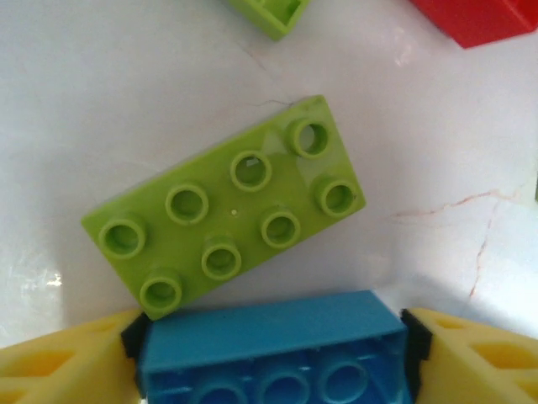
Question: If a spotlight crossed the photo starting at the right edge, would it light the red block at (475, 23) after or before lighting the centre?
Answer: before

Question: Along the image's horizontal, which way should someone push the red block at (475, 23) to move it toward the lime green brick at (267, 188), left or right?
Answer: left

